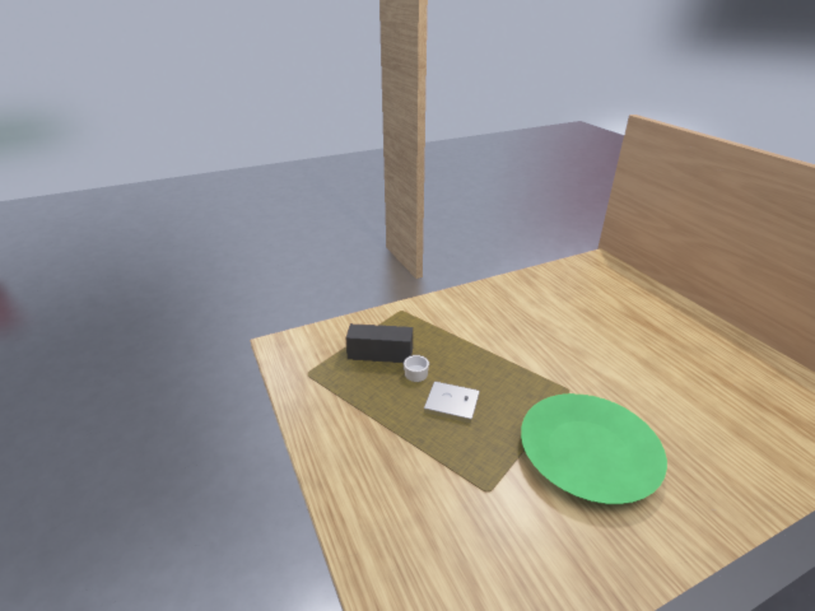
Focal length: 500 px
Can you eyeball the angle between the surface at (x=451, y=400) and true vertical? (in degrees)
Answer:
86
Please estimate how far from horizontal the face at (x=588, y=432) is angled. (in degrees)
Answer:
0
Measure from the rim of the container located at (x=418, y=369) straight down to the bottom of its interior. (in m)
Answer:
0.023
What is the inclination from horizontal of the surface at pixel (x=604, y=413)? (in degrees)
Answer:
25
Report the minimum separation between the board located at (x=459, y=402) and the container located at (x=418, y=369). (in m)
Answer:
0.026
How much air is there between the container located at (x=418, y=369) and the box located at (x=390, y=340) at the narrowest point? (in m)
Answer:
0.009
